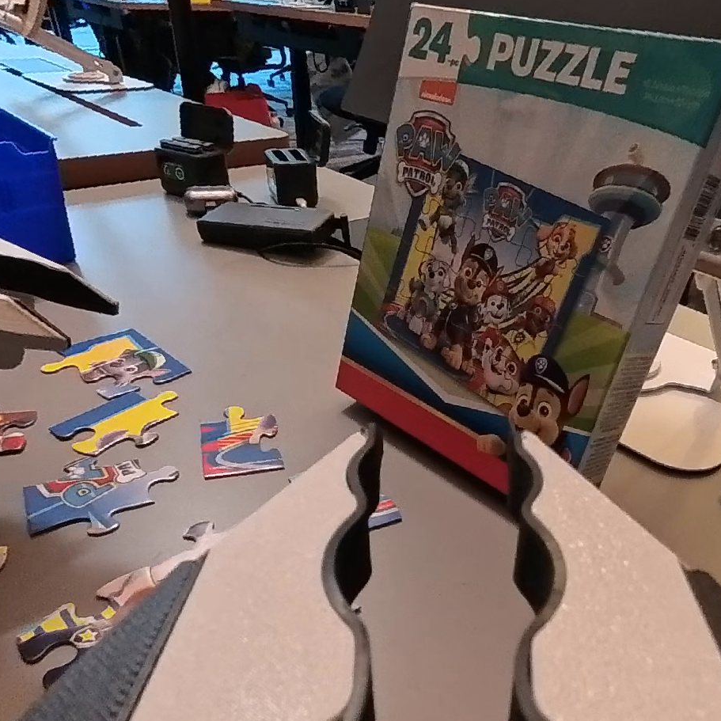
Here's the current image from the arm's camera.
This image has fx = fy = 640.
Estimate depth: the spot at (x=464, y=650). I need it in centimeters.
Estimated at 25.2 cm.
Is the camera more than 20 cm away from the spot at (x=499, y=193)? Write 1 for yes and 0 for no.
1
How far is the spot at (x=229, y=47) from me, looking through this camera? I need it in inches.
Its depth is about 181.3 in.
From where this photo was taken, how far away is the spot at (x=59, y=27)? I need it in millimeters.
The spot at (x=59, y=27) sits about 5414 mm away.
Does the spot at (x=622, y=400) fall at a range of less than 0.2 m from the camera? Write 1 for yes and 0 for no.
0
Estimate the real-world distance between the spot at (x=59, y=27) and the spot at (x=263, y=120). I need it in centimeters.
Around 238.1 cm.
